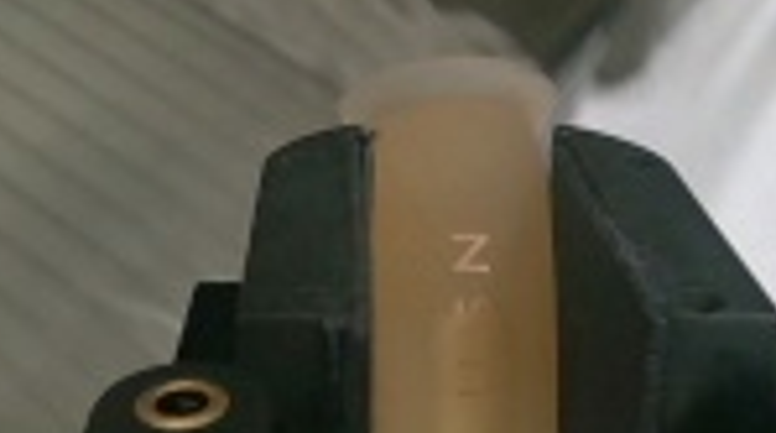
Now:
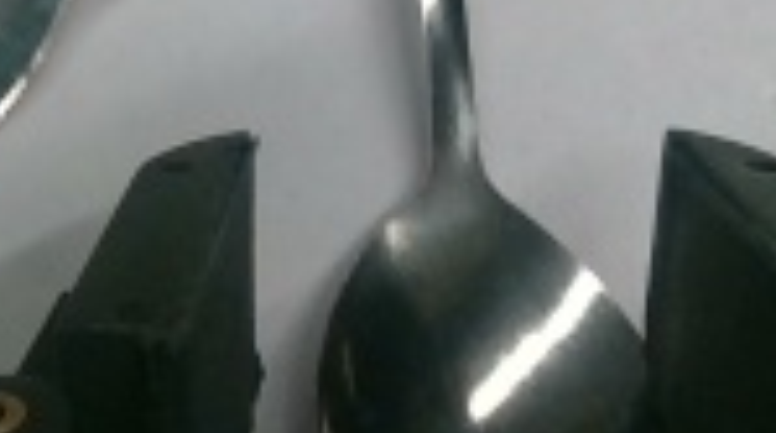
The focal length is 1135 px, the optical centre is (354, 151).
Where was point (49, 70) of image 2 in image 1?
out of view
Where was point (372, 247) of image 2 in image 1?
out of view
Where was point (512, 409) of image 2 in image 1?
out of view
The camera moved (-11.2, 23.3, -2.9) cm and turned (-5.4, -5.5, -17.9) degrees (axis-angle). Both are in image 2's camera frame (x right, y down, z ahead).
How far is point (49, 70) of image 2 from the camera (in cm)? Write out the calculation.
In image 1: out of view, so can't triangulate
Estimated depth ≈ 13.1 cm
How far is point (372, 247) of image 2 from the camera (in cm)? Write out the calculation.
In image 1: out of view, so can't triangulate
Estimated depth ≈ 11.4 cm
